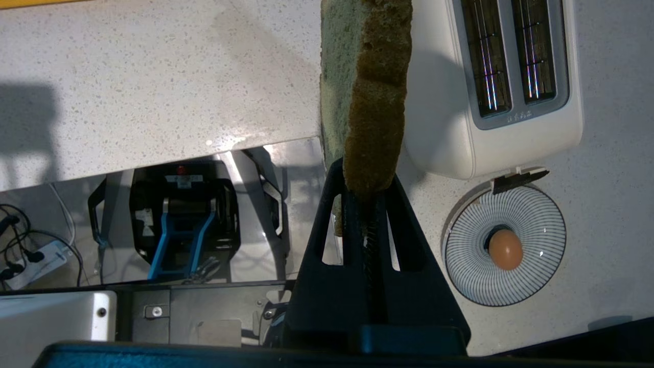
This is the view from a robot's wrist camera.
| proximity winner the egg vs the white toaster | the white toaster |
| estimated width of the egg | 48 mm |
